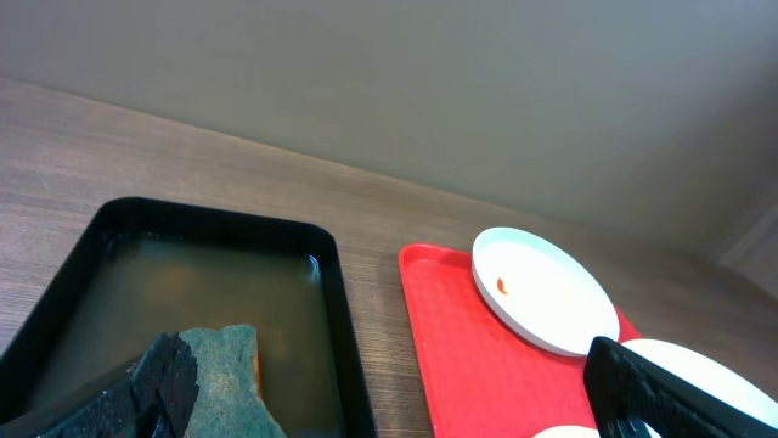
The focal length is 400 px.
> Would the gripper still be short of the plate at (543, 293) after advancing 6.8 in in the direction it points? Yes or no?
yes
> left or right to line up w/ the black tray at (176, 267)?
left
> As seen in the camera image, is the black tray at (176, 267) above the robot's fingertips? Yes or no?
yes
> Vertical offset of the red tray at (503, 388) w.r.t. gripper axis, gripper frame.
down 8 in
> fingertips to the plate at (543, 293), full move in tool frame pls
right 7 in, down 8 in, forward 12 in
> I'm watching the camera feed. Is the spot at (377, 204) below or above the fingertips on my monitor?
above
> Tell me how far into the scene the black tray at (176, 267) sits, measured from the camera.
~13 in
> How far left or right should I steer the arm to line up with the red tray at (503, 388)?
right 4 in
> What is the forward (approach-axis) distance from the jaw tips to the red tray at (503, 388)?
~7 in
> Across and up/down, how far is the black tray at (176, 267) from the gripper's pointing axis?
left 7 in, down 4 in
